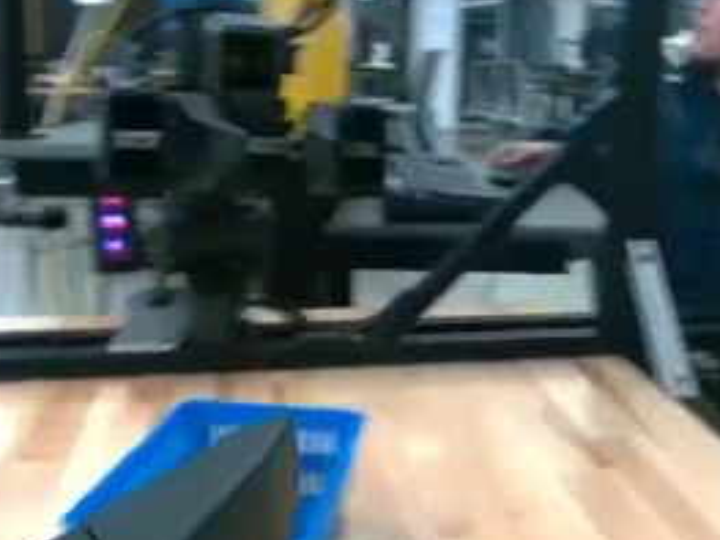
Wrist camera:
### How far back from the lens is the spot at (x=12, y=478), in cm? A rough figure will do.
57 centimetres

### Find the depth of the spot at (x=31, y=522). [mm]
517 millimetres

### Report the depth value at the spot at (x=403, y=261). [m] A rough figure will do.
1.07 metres

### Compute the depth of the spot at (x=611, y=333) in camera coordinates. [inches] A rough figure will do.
31 inches

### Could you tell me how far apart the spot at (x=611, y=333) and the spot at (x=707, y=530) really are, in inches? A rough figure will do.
13 inches

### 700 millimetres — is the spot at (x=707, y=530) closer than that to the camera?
yes

